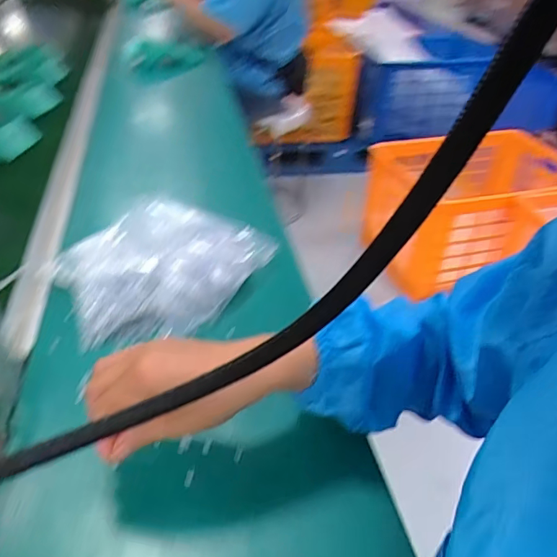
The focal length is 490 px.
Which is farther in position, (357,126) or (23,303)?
(357,126)

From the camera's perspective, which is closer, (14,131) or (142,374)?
(142,374)

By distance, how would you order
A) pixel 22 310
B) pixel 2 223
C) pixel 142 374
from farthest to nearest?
pixel 2 223
pixel 22 310
pixel 142 374

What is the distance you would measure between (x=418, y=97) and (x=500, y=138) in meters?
0.435

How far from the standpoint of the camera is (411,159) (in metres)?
1.820

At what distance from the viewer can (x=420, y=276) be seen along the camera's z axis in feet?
5.629

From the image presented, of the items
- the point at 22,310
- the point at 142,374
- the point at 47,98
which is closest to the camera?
the point at 142,374

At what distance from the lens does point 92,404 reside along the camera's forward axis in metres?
0.346

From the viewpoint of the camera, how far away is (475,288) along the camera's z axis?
378mm

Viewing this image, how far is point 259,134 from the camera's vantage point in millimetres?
2025

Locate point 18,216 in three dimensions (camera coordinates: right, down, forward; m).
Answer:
(-0.431, -0.102, 0.816)

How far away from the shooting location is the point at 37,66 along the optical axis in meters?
1.159

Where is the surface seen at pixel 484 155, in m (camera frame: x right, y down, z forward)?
(0.890, -0.532, 2.123)

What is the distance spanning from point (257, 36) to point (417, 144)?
2.264 feet

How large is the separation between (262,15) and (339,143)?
100.2 centimetres

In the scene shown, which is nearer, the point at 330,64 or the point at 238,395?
the point at 238,395

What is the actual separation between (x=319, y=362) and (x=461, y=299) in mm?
124

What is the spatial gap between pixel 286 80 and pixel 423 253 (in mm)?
825

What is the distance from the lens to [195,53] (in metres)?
1.389

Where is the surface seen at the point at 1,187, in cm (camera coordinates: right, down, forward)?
(-45.4, -15.0, 80.7)

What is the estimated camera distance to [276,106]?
192.3cm

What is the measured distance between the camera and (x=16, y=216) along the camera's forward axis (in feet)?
2.671

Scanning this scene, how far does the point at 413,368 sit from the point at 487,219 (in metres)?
1.329
